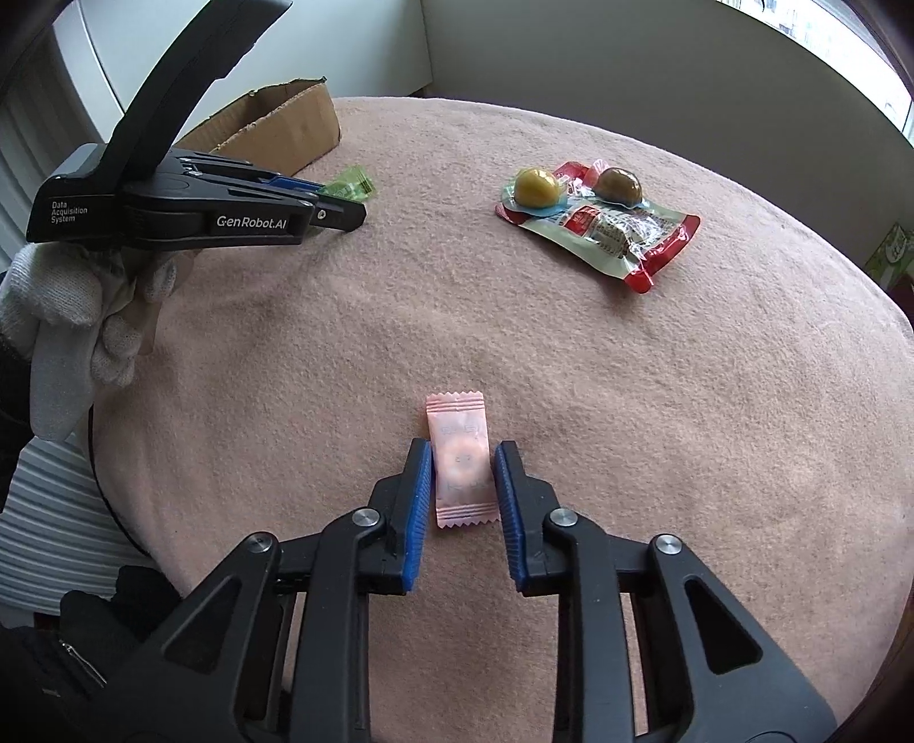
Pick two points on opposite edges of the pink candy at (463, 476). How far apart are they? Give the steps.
Actual size ≈ 4.8 cm
Endpoints: (455, 392), (468, 525)
Size in the image = √((468 - 455)² + (525 - 392)²) = 134 px
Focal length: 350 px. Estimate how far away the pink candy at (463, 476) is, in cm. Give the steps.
Depth = focal length · actual size / size in the image = 350 · 4.8 / 134 = 12.5 cm
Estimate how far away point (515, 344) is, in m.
0.147
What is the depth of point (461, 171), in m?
0.211
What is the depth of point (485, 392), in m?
0.137
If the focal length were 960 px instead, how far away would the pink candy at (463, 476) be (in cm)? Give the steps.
Depth = focal length · actual size / size in the image = 960 · 4.8 / 134 = 34.4 cm
